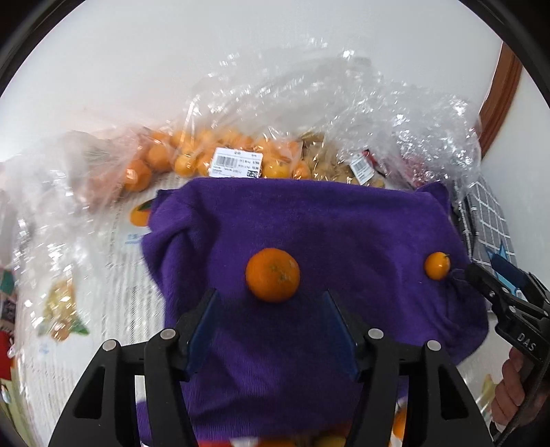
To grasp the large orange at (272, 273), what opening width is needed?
About 4.1 centimetres across.

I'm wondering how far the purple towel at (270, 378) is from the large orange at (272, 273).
Approximately 8.1 centimetres.

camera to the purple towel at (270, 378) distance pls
Roughly 13.3 centimetres from the viewpoint.

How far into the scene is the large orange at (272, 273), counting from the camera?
Around 15.0 centimetres.

